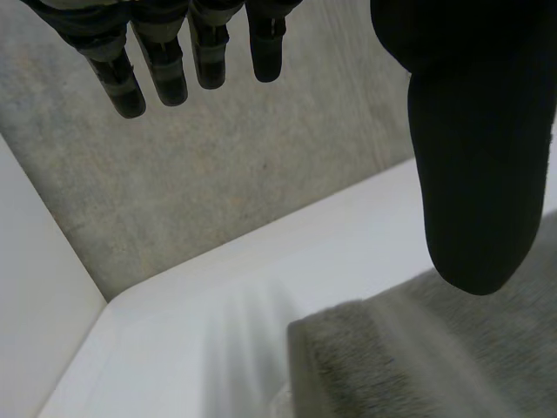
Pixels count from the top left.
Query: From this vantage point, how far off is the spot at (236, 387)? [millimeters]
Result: Its depth is about 278 millimeters.
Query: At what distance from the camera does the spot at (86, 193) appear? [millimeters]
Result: 573 millimeters or so.
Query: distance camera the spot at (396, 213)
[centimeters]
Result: About 46.1 centimeters from the camera.
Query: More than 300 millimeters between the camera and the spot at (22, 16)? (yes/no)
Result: Yes
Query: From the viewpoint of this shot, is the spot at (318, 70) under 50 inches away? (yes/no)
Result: Yes
